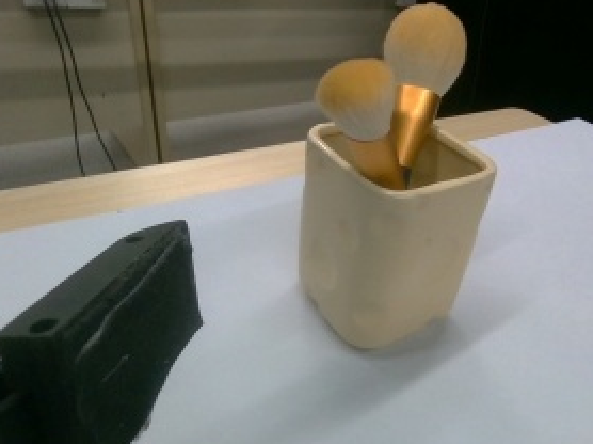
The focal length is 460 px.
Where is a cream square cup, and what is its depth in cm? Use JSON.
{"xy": [385, 240], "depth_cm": 21.5}
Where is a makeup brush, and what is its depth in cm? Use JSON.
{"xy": [357, 86], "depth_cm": 17.0}
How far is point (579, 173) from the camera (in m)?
0.505
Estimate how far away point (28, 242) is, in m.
0.302
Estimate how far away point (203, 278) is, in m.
0.296
